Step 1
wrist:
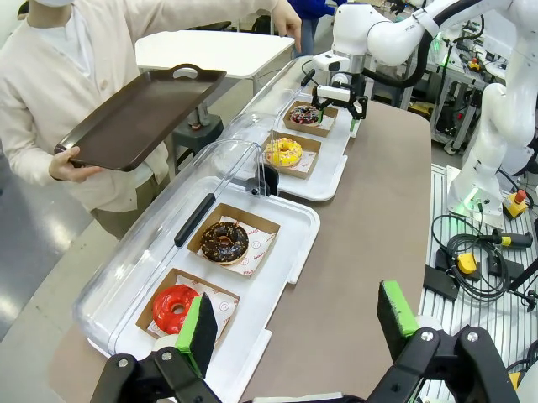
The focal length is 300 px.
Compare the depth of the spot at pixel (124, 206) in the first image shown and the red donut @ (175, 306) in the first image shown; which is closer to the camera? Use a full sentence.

Of the spot at pixel (124, 206) in the first image shown and the red donut @ (175, 306) in the first image shown, the lower depth value goes to the red donut @ (175, 306) in the first image shown.

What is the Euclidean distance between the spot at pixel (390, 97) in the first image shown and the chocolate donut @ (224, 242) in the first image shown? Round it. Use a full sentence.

The actual distance between the spot at pixel (390, 97) in the first image shown and the chocolate donut @ (224, 242) in the first image shown is close to 243 centimeters.

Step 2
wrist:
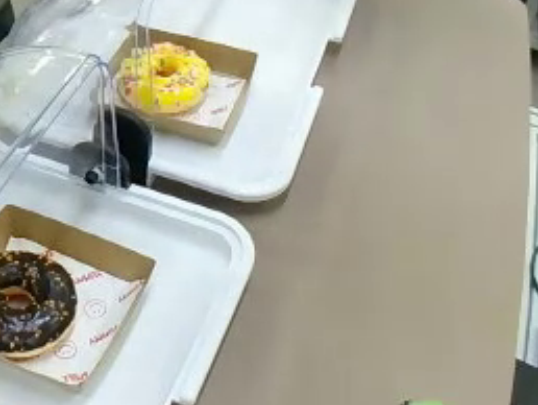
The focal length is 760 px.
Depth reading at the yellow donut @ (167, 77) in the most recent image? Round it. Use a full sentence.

Seen from the camera, the yellow donut @ (167, 77) in the most recent image lies at a depth of 75 centimeters.

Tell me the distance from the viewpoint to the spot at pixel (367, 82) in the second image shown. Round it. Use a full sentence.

Judging by eye, the spot at pixel (367, 82) in the second image shown is 85 centimeters from the camera.

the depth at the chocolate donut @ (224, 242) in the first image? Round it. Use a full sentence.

Looking through the camera, the chocolate donut @ (224, 242) in the first image is about 58 centimeters away.

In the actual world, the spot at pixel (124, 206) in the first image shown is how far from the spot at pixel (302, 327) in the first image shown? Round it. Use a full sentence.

In the real scene, the spot at pixel (124, 206) in the first image shown and the spot at pixel (302, 327) in the first image shown are separated by 59 centimeters, point to point.

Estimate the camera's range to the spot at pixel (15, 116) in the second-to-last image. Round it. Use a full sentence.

The estimated depth of the spot at pixel (15, 116) in the second-to-last image from the camera is 44 centimeters.

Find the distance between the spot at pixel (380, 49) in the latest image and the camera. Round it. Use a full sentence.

The spot at pixel (380, 49) in the latest image appears at a camera distance of 90 centimeters.

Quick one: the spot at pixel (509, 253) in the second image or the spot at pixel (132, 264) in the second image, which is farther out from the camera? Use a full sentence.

Between the spot at pixel (132, 264) in the second image and the spot at pixel (509, 253) in the second image, the one lying at greater depth is the spot at pixel (509, 253) in the second image.

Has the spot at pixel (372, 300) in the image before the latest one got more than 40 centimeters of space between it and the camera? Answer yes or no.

Yes

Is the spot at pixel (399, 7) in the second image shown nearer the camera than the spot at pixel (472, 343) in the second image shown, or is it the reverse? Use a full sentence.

Out of the spot at pixel (399, 7) in the second image shown and the spot at pixel (472, 343) in the second image shown, closest to the camera is the spot at pixel (472, 343) in the second image shown.

